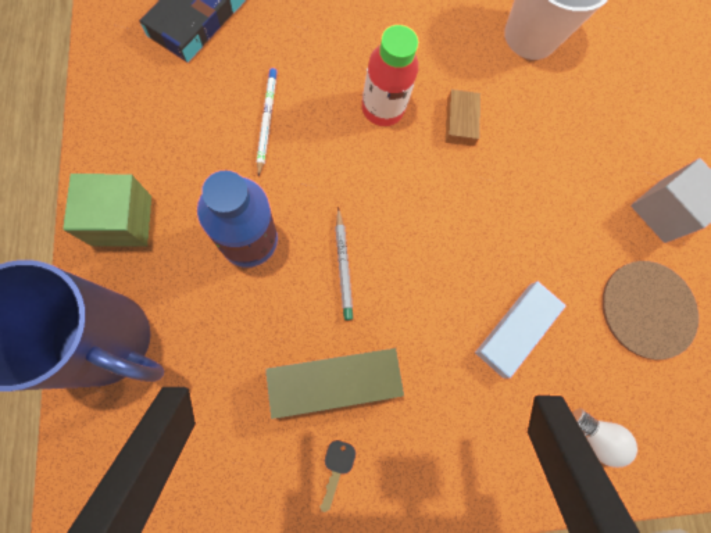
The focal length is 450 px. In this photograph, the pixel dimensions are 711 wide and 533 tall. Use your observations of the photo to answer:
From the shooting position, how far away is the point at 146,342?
376mm

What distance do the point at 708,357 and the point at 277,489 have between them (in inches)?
16.15

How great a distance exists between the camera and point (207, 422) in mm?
373

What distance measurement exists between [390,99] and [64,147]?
303 millimetres

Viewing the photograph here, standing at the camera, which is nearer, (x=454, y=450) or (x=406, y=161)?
(x=454, y=450)

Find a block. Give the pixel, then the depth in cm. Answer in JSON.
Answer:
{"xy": [333, 382], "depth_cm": 36.2}

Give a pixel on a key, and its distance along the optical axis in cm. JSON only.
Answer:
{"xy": [338, 467], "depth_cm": 37.1}

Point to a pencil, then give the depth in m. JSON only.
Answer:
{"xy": [343, 268], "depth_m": 0.405}

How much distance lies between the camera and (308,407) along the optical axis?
35.6 cm

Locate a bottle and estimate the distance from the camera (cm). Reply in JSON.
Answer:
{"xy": [238, 218], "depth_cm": 31.7}

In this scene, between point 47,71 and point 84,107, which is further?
point 47,71

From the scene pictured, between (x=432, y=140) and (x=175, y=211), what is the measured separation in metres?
0.255

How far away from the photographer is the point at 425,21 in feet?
1.590

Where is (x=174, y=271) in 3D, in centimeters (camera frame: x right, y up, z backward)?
(-16.0, -0.4, -39.9)

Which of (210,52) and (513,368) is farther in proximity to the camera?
(210,52)

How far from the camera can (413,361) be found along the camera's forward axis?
1.310 feet

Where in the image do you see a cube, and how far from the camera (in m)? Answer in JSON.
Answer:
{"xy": [107, 210], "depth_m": 0.358}

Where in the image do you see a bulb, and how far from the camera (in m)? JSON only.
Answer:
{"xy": [607, 440], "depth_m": 0.369}

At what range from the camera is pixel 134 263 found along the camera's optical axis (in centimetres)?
39.8

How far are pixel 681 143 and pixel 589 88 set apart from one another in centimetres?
11.2

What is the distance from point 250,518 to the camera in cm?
35.9

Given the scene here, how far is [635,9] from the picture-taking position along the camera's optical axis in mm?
514

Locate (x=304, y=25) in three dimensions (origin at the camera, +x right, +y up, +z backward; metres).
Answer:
(-0.053, 0.250, -0.470)
